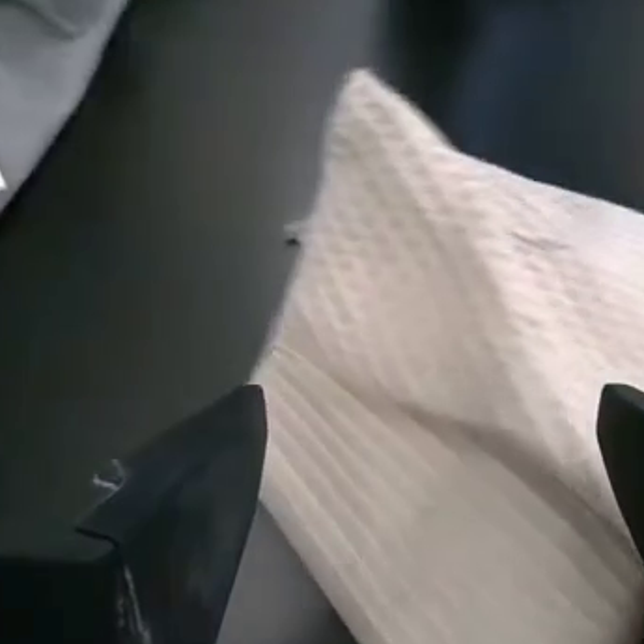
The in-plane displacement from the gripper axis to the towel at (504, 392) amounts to 2.7 centimetres to the right and 3.5 centimetres down.
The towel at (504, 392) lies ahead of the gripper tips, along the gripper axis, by 7.9 centimetres.
